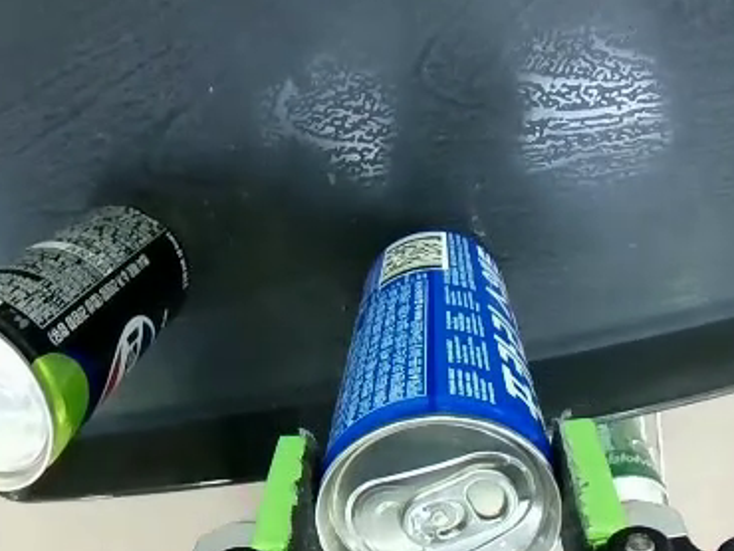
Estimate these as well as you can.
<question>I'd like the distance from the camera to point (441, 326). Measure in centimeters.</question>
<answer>~17.3 cm</answer>
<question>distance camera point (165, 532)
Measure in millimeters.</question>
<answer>~546 mm</answer>
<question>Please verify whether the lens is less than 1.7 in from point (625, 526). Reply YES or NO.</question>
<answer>NO</answer>
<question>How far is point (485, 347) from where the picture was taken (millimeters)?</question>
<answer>~162 mm</answer>
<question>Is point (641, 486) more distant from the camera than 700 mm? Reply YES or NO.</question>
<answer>NO</answer>
